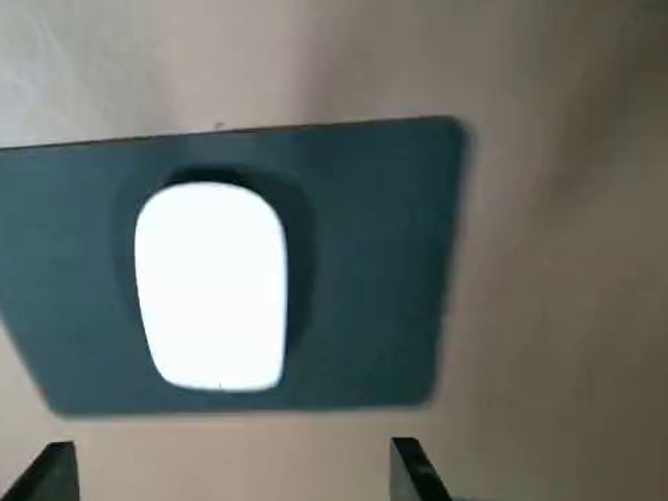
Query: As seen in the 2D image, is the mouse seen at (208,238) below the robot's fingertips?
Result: No.
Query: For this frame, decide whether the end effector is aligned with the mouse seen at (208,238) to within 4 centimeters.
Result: No.
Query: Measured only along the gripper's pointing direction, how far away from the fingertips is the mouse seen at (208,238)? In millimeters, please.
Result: 39
